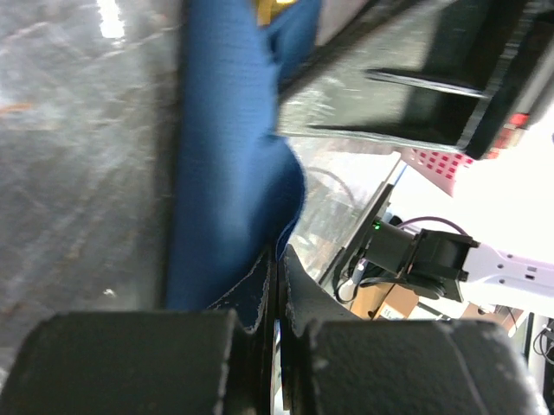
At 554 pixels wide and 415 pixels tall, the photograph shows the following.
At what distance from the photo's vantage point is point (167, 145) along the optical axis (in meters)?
0.09

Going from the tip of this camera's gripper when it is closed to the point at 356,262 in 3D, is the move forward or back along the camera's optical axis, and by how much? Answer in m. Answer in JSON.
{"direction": "forward", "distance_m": 0.314}

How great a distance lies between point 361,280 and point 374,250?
0.07m

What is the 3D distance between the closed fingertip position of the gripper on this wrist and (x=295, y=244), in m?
0.09

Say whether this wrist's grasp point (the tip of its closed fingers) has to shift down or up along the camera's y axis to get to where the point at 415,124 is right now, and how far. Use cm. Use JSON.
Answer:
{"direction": "up", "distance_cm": 5.4}

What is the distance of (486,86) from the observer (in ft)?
0.41

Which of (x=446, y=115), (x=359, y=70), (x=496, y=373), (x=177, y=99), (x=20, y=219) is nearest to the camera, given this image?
(x=496, y=373)

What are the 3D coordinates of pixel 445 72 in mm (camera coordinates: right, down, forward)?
(63, -53, 130)

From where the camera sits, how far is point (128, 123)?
0.08 meters

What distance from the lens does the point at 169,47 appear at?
0.08 metres

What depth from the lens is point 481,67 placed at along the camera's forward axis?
125mm

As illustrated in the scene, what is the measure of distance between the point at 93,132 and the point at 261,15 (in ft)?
0.20

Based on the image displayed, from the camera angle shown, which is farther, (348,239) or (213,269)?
(348,239)

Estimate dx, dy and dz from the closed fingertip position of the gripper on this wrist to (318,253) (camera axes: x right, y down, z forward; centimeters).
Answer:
(3.5, 2.3, 16.5)

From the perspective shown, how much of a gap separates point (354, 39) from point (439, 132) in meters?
0.06

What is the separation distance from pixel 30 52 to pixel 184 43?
0.117ft

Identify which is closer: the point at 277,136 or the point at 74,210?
the point at 74,210

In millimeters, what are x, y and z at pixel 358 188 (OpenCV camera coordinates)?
(80, -22, 352)

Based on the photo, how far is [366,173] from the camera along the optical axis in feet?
1.17

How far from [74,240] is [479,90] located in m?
0.14

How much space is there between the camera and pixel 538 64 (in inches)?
4.49

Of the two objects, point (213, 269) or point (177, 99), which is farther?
point (213, 269)

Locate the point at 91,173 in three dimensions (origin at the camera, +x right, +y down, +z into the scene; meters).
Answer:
(-0.043, -0.008, 0.076)

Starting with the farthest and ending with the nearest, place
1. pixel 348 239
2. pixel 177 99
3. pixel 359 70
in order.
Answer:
pixel 348 239, pixel 359 70, pixel 177 99

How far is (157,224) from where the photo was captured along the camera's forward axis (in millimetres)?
103

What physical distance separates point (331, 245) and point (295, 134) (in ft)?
0.82

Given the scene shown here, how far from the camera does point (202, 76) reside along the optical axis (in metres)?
0.09
